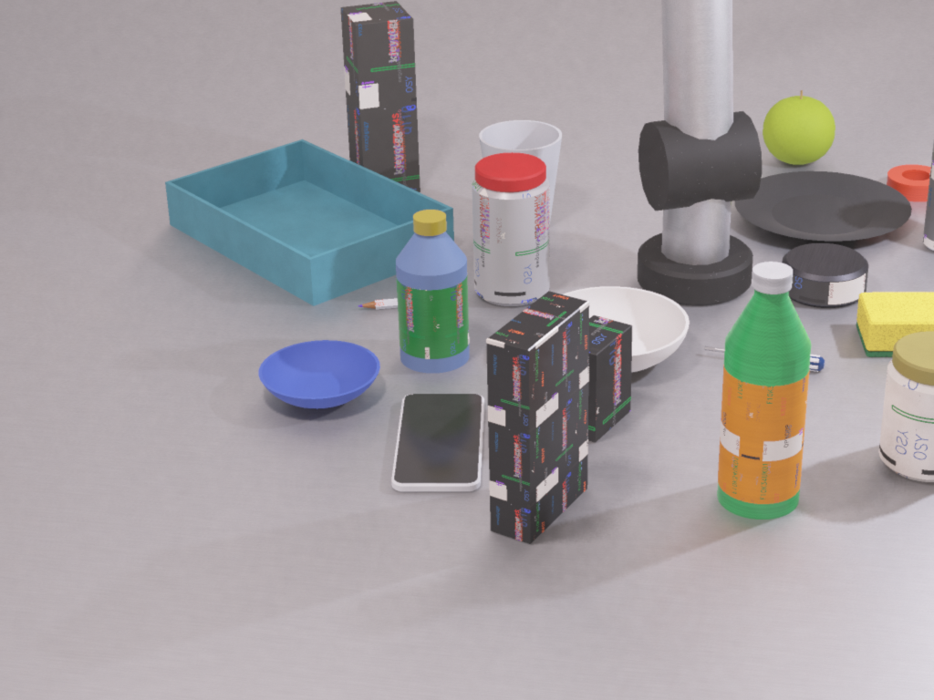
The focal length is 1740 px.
**Question:** What depth does the camera see the bottle near <763, 401> at?
**Answer:** 1.34 meters

**Question:** How do the plate near <825, 206> and the surface at <703, 487> compare, which is closer to the camera?
**Answer:** the surface at <703, 487>

**Question:** Going by depth from the camera, is the surface at <774, 410> the nearer one relative to the bowl near <319, 373>? Return a boolean.
**Answer:** true

